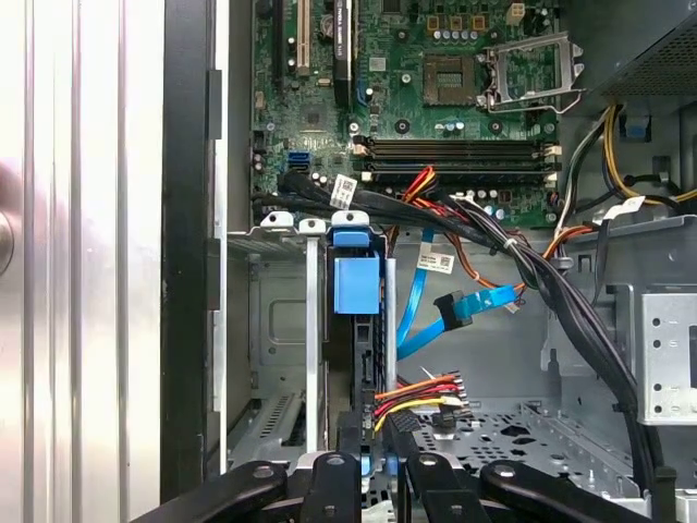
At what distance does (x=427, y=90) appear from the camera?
345 mm

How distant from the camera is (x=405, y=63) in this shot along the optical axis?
13.67 inches

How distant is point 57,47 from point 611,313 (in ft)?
1.692

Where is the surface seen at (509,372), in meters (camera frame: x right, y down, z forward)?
(0.135, 0.088, 0.357)

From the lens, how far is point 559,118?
354 millimetres

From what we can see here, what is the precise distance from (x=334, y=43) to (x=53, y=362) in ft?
1.107

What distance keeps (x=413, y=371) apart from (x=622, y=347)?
16.5 centimetres

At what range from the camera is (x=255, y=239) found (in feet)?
0.747

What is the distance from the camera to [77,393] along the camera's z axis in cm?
35.9

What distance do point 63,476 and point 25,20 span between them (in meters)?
0.387

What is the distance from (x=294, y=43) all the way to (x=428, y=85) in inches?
4.39

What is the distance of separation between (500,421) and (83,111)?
426mm

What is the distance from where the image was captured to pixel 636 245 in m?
0.251

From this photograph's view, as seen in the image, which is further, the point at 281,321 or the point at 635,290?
the point at 281,321

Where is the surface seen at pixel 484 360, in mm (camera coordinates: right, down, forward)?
(115, 78, 358)

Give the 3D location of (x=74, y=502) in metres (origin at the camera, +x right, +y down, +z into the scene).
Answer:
(-0.226, 0.197, 0.357)

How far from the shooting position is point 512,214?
344mm

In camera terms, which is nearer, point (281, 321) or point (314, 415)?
point (314, 415)

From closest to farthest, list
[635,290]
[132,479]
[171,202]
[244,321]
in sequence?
[171,202], [635,290], [244,321], [132,479]

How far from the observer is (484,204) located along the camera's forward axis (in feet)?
1.119

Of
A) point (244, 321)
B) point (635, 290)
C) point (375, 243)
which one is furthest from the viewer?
point (244, 321)

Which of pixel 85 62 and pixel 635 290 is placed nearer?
pixel 635 290

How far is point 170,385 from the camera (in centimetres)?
18.4
